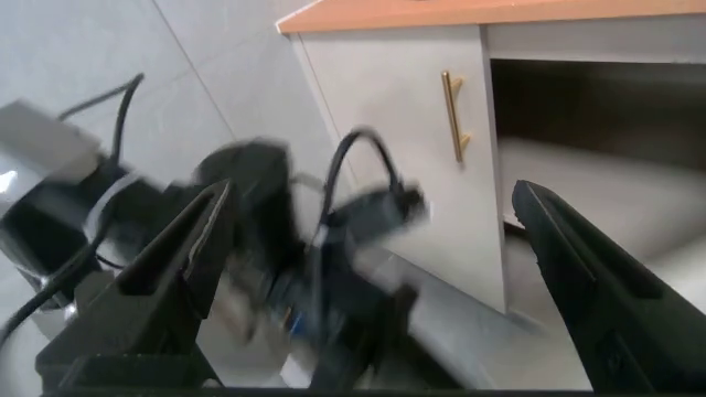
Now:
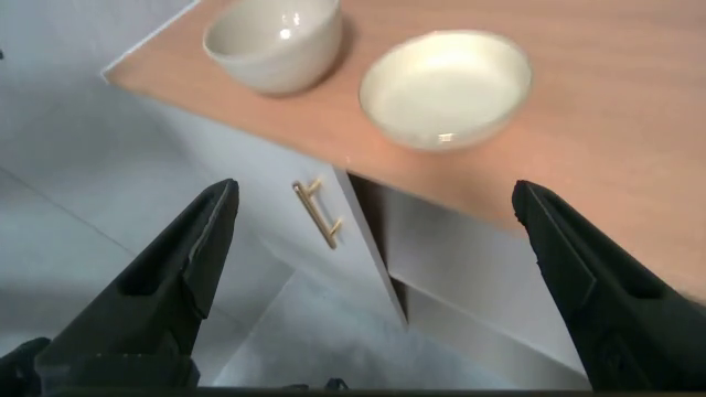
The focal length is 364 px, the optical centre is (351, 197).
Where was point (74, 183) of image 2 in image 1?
[240, 111]
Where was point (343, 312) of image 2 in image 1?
[433, 300]
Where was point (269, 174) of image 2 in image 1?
[410, 94]
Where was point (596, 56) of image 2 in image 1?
out of view
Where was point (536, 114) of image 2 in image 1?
out of view
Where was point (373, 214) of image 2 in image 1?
hidden
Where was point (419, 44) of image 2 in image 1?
out of view
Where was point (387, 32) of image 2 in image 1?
out of view
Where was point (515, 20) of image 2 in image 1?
out of view
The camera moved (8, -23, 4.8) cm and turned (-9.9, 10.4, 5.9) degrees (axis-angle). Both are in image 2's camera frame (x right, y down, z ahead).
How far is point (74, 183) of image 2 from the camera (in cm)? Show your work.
In image 1: (240, 111)
Lens distortion: small
Corrected for the turn = (240, 111) rotated by (9.9, -10.4, -5.9) degrees = (140, 48)
Disparity in y = 48 − 183 = -135 px
Pixels from centre = 48 − 197 = -149 px
Depth = (focal length × move down − pixels from centre × move ahead) / disparity = (364 × (-23) − (-149) × 4.8) / (-135) = (-8372 − (-715.2)) / (-135) = -7656.8 / (-135) = 56.7 cm
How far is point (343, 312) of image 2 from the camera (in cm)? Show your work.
In image 1: (433, 300)
Lens distortion: small
Corrected for the turn = (433, 300) rotated by (9.9, -10.4, -5.9) degrees = (370, 228)
Disparity in y = 228 − 312 = -84 px
Pixels from centre = 228 − 197 = 31 px
Depth = (focal length × move down − pixels from centre × move ahead) / disparity = (364 × (-23) − 31 × 4.8) / (-84) = (-8372 − 148.8) / (-84) = -8520.8 / (-84) = 101.4 cm
